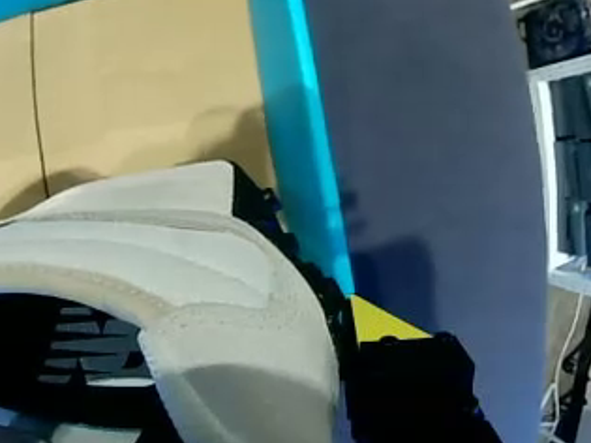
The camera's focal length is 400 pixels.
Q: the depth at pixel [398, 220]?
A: Roughly 38.0 centimetres
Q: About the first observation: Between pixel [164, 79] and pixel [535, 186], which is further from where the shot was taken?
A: Pixel [535, 186]
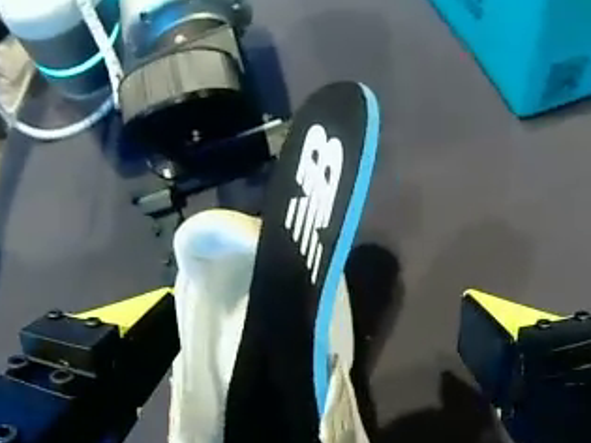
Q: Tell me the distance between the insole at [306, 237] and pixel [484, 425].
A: Roughly 17.5 centimetres
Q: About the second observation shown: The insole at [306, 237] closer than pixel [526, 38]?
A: Yes
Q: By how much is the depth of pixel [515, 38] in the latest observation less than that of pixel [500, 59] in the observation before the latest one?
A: 14.2 centimetres
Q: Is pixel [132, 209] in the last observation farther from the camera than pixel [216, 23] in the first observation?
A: Yes
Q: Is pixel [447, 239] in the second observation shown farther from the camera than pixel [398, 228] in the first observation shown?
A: No
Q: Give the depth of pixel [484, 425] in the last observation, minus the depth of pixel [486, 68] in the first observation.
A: -17.5 centimetres
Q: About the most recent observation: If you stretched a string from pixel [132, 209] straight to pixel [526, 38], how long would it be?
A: Roughly 36.9 centimetres
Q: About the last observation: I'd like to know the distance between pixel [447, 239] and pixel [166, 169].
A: Roughly 19.6 centimetres
